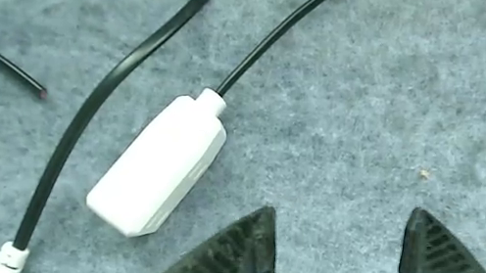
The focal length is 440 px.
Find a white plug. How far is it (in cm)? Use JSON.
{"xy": [172, 152], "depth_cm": 14.8}
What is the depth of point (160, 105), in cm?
17.6
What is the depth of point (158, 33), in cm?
16.2
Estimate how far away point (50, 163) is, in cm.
15.6
